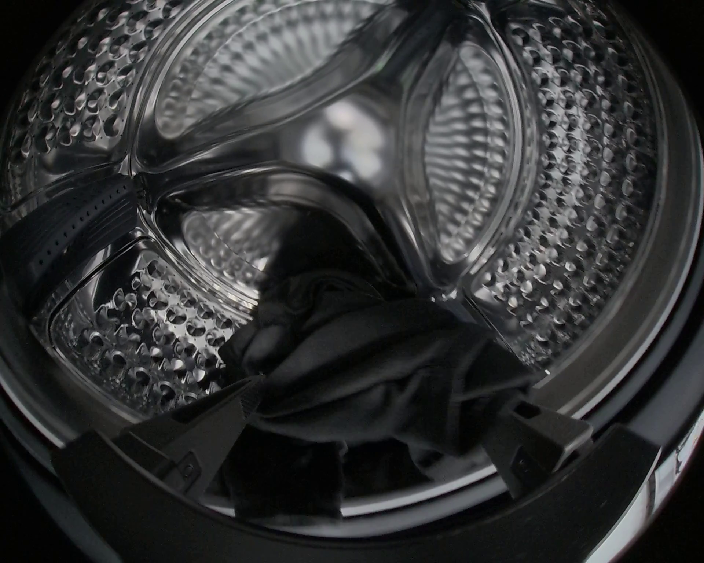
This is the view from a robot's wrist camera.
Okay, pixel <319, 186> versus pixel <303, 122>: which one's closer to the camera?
pixel <303, 122>

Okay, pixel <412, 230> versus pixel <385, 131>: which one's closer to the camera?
pixel <385, 131>

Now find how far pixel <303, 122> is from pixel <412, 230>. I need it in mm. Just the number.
149

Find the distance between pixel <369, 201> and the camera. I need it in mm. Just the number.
176

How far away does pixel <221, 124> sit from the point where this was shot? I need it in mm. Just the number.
119

